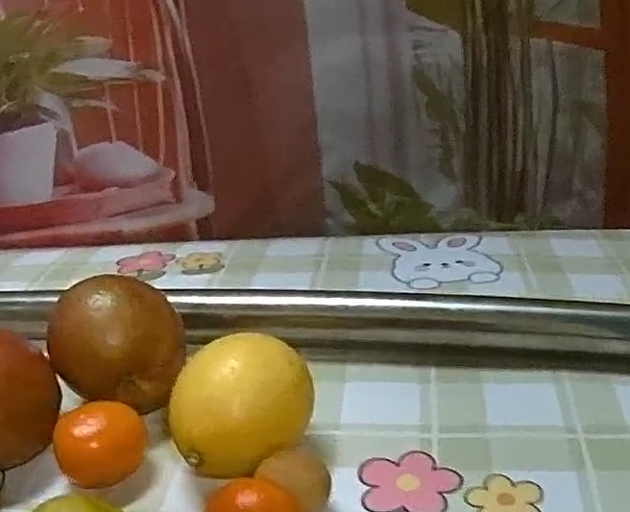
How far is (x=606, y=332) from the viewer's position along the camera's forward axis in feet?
1.086

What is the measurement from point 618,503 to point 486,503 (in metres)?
0.055

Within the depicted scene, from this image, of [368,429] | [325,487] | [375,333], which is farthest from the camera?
[375,333]

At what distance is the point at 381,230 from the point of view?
0.722 m

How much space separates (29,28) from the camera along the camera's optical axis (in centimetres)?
64.1

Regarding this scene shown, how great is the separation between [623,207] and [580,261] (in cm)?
27.3

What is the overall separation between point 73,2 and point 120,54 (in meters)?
0.069

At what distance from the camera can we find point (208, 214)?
2.383 ft

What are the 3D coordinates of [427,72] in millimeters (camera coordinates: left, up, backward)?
(-108, 173, -655)

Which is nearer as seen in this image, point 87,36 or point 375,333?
point 375,333

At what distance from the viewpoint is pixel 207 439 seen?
0.847ft

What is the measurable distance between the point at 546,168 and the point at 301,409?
49.1 centimetres

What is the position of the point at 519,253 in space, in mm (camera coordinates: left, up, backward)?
(-136, 6, -467)

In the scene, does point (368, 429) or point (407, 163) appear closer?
point (368, 429)

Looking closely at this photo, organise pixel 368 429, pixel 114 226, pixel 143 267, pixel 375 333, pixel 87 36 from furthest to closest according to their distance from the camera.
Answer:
pixel 114 226
pixel 87 36
pixel 143 267
pixel 375 333
pixel 368 429

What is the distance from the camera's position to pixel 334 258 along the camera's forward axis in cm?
47.6

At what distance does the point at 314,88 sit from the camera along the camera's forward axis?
0.670 meters

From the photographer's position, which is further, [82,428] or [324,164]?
[324,164]

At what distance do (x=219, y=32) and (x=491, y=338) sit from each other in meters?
0.429

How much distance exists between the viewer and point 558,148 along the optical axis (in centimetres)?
66.8

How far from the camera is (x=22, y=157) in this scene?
0.696m

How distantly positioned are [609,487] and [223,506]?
0.154 metres

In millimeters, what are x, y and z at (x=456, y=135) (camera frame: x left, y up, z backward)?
(-137, 117, -678)
